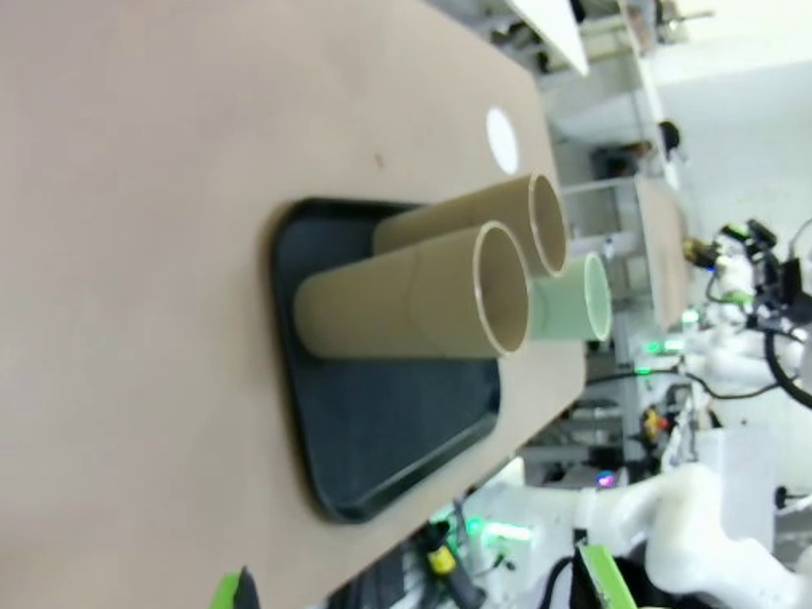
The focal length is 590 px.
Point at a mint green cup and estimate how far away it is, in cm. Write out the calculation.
Location: (572, 306)
Edge pixels: (570, 260), (570, 338)
Apparent size = 338 - 260 = 78 px
Real size: about 7.6 cm
Distance from the camera = focal length * real size / apparent size = 590 * 7.6 / 78 = 57.5 cm
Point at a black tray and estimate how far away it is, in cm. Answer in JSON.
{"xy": [380, 423], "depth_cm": 50.8}
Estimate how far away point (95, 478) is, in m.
0.296
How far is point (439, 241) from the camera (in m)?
0.363
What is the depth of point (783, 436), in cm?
412.9
